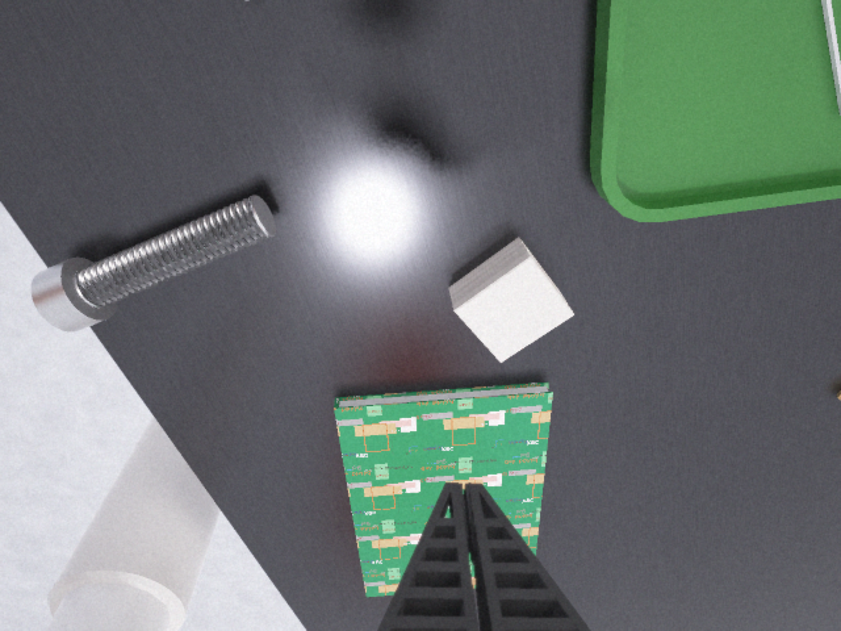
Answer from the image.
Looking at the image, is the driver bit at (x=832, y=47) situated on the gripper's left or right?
right
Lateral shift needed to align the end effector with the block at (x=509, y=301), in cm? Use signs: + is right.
3.2
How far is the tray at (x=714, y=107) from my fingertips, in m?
0.199
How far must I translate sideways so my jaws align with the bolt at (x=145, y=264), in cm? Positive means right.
-12.9
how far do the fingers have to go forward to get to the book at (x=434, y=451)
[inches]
5.2
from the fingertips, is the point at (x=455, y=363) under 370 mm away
yes
